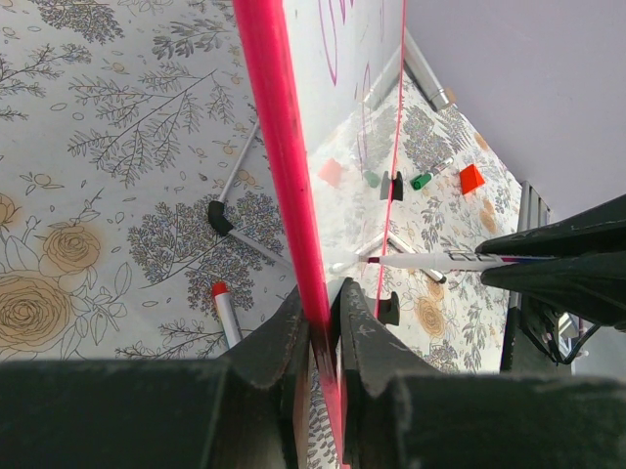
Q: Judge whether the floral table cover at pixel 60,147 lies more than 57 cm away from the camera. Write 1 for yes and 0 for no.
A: 0
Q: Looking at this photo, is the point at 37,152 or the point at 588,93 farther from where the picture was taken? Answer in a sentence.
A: Looking at the point at 37,152 and the point at 588,93, the one further back is the point at 588,93.
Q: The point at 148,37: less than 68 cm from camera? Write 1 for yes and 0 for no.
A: 1
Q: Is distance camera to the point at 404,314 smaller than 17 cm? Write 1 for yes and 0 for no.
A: 0
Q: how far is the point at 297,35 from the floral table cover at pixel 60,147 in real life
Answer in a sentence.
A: The distance separating the floral table cover at pixel 60,147 and the point at 297,35 is roughly 24.0 cm.
